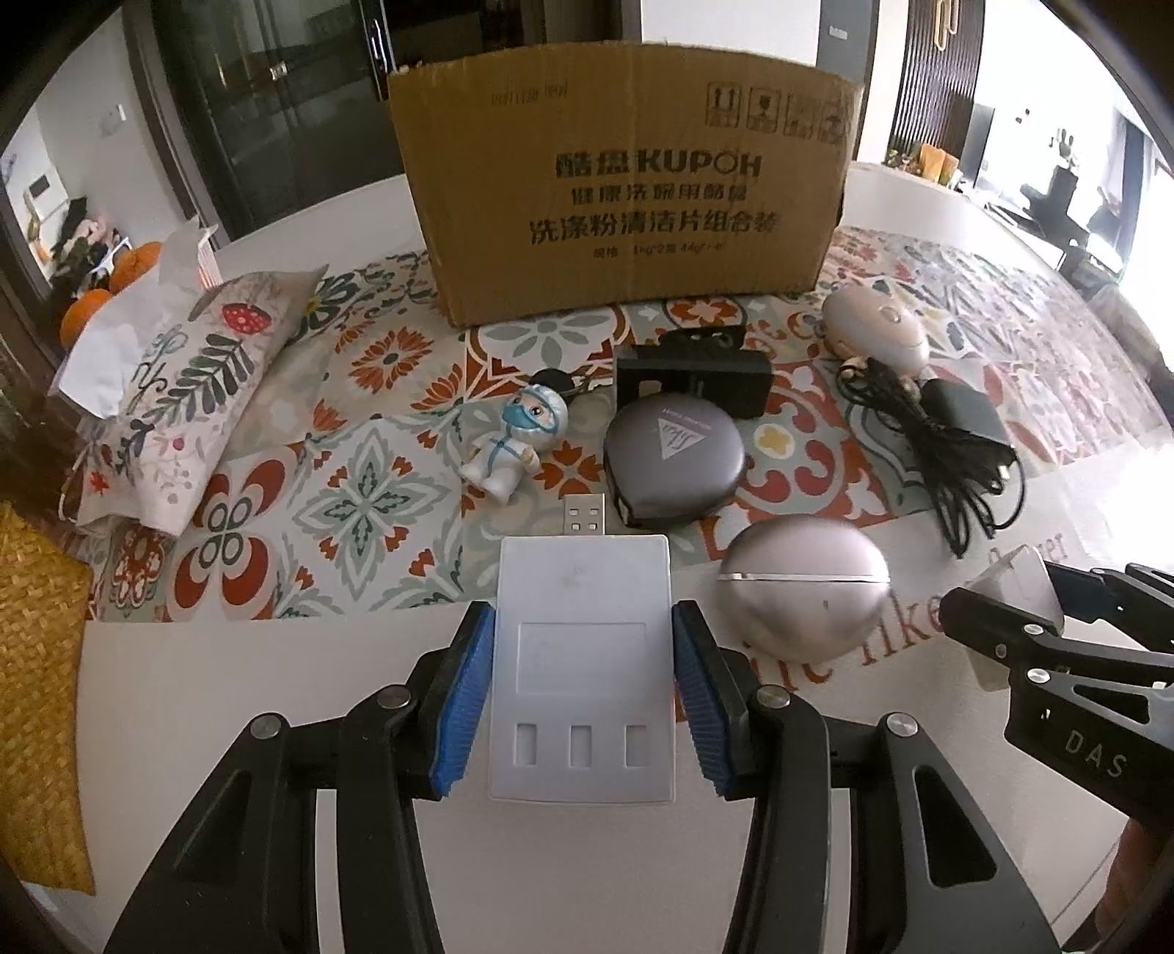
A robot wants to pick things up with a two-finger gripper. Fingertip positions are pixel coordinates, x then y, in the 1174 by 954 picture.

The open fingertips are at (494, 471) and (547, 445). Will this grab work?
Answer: No

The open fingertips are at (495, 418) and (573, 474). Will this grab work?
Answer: Yes

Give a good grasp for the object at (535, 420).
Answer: [[484, 423], [558, 489]]

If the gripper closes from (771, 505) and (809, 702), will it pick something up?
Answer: Yes

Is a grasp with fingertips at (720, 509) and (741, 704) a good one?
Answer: No

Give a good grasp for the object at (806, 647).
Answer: [[770, 511], [822, 690]]

